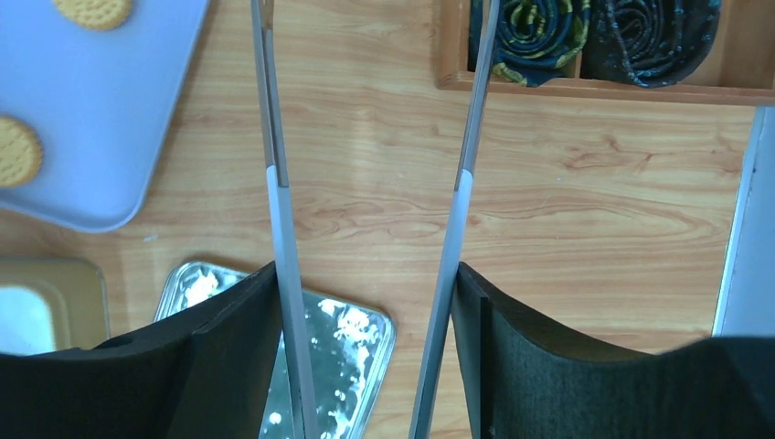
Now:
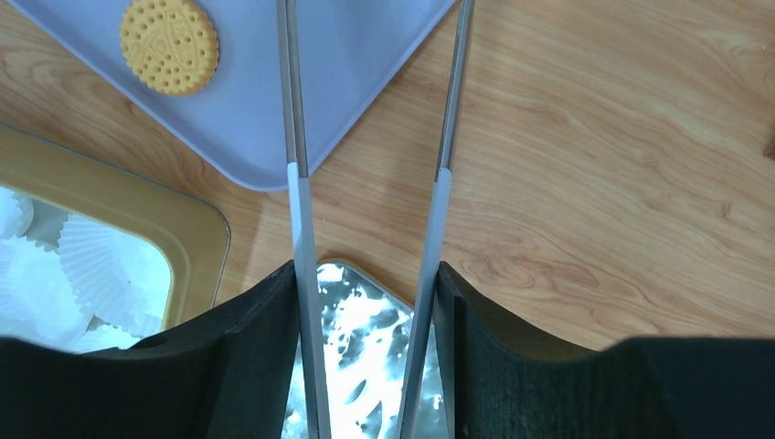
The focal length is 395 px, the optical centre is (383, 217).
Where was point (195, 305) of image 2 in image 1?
[86, 333]
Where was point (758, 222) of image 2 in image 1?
[458, 130]
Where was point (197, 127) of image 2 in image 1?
[45, 203]
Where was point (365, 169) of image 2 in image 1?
[184, 190]
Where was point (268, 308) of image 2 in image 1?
on the gripper
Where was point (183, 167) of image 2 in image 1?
[46, 238]
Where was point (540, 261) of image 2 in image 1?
[335, 208]
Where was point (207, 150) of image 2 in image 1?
[58, 216]
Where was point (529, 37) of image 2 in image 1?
[254, 65]
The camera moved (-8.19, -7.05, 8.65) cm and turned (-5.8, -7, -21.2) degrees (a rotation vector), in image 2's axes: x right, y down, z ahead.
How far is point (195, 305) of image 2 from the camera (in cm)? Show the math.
In image 1: (86, 333)
Lens distortion: small
Corrected for the turn = (86, 333) rotated by (5.8, 7, 21.2) degrees = (145, 189)
Disparity in y = 189 - 305 = -116 px
Pixels from centre = 189 - 217 = -28 px
Depth = (focal length × move down - pixels from centre × move ahead) / disparity = (395 × (-7.05) - (-28) × 8.65) / (-116) = (-2784.75 - (-242.2)) / (-116) = -2542.55 / (-116) = 21.9 cm
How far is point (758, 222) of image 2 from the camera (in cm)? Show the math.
In image 1: (458, 130)
Lens distortion: small
Corrected for the turn = (458, 130) rotated by (5.8, 7, 21.2) degrees = (547, 129)
Disparity in x = 547 - 758 = -211 px
Pixels from centre = 547 - 383 = 164 px
Depth = (focal length × move right - pixels from centre × move ahead) / disparity = (395 × (-8.19) - 164 × 8.65) / (-211) = (-3235.05 - 1418.6) / (-211) = -4653.65 / (-211) = 22.1 cm
